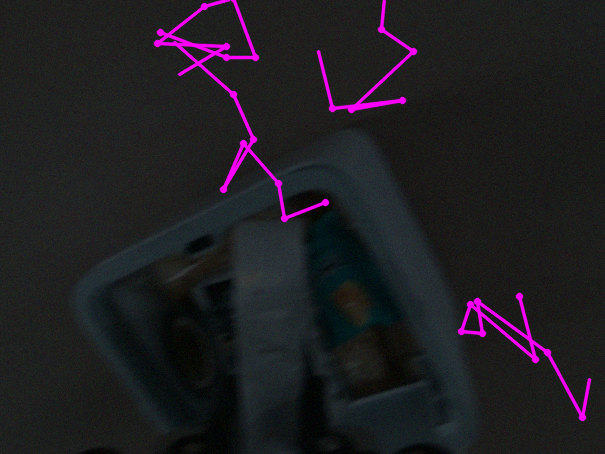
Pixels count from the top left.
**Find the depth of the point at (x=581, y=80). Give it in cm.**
28.0 centimeters

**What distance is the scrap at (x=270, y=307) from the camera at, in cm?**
14.6 centimeters

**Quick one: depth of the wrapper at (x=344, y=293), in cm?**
23.9 centimeters

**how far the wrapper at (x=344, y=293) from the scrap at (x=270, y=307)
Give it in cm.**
9.8 centimeters

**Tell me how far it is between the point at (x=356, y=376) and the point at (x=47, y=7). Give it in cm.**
29.3 centimeters

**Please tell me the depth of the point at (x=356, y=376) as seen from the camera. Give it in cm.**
27.7 centimeters

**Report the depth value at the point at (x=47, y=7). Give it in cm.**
32.6 centimeters

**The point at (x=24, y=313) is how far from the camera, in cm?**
41.3 centimeters

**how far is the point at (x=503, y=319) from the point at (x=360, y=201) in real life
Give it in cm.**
18.8 centimeters

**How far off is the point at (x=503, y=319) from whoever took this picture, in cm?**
33.8 centimeters

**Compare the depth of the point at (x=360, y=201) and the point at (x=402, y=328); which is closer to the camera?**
the point at (x=360, y=201)

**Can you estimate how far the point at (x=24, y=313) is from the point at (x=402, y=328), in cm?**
31.1 centimeters

